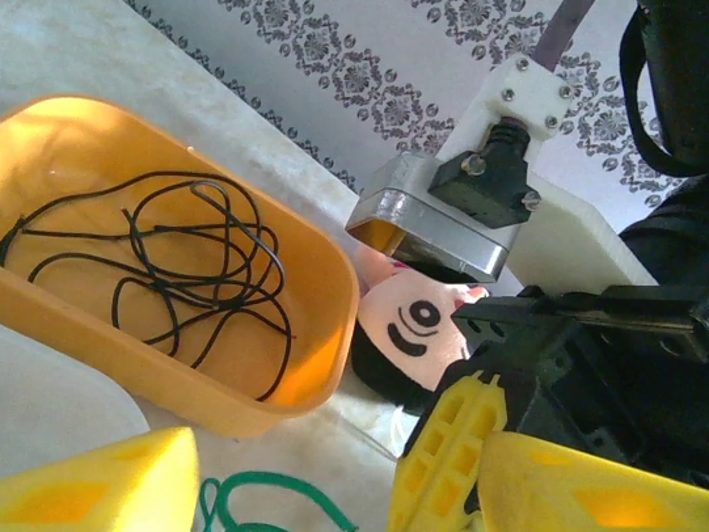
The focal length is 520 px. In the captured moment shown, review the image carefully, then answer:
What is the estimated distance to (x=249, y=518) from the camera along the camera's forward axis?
0.958 feet

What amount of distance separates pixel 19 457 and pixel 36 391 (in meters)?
0.040

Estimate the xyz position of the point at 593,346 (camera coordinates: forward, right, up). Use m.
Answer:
(0.144, 0.066, -0.022)

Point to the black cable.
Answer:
(159, 282)

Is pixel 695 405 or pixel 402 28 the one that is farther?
pixel 402 28

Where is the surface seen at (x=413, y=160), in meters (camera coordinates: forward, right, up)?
(0.142, 0.016, 0.029)

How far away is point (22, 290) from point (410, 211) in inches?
7.62

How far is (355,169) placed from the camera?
0.646 metres

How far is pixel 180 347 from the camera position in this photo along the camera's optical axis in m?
0.329

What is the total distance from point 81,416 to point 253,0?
0.513 meters

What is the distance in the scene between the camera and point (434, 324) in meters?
0.358

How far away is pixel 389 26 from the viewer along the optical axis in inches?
21.67

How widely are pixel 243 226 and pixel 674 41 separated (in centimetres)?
26.4

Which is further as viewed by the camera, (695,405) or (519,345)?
(519,345)

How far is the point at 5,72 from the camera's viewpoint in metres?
0.396

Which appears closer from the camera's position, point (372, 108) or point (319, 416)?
point (319, 416)

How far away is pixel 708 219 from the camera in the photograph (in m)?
0.166

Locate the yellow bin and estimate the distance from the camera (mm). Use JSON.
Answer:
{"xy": [317, 290], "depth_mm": 389}

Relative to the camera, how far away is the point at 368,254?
0.423m
